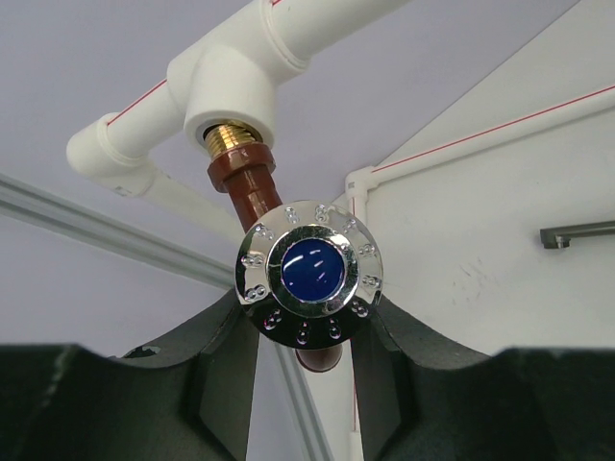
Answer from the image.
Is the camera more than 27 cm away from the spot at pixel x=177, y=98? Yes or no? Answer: No
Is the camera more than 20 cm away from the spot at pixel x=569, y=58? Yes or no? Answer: Yes
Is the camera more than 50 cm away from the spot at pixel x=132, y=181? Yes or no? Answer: No
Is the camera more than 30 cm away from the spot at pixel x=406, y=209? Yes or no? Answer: Yes
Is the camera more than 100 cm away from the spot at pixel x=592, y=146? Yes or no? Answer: No
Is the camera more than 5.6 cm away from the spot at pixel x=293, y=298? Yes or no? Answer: Yes
